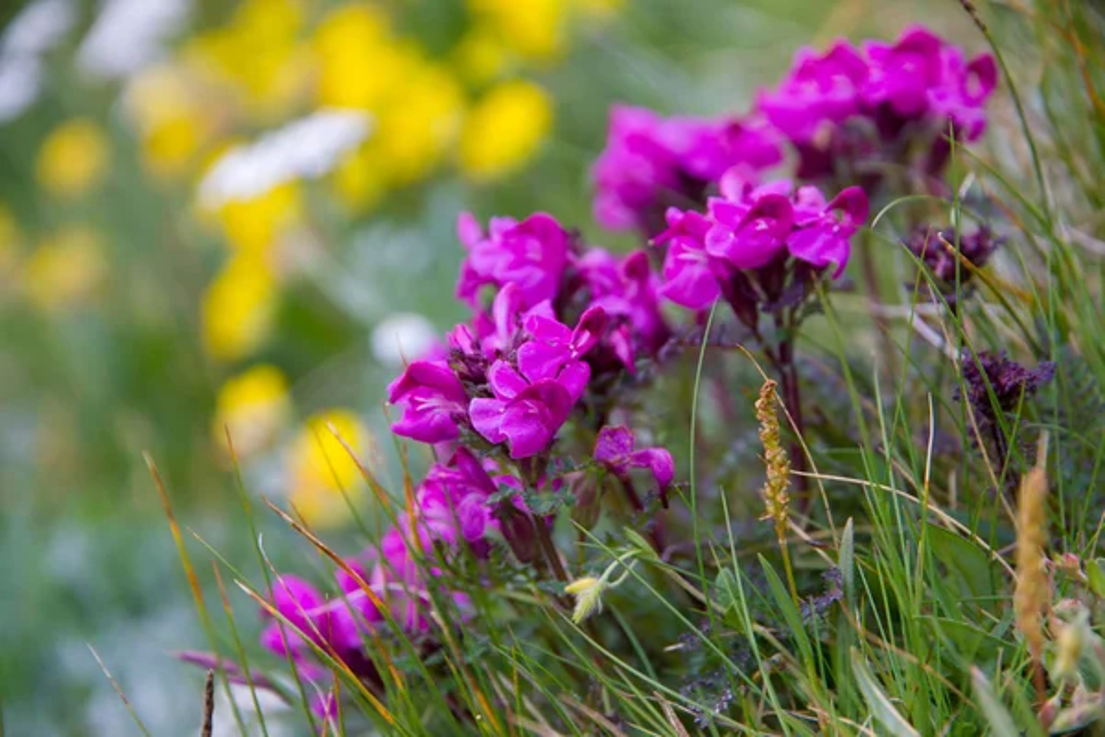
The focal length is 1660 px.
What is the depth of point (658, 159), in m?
0.362
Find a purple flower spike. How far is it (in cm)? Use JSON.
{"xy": [671, 163], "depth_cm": 36.3}
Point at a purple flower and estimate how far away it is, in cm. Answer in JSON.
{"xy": [756, 238], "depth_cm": 29.1}
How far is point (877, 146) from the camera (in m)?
0.349
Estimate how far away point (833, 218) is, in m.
0.295
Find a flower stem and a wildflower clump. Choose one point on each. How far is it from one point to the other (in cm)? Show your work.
Flower stem: at (792, 408), depth ≈ 31.7 cm
Wildflower clump: at (619, 338), depth ≈ 30.3 cm
Difference across the image ≈ 3.6 cm
Depth difference = 31.7 - 30.3 = 1.4 cm
Straight-line distance = sqrt(difference across the image^2 + depth difference^2) = sqrt(3.6^2 + 1.4^2) = 3.9 cm
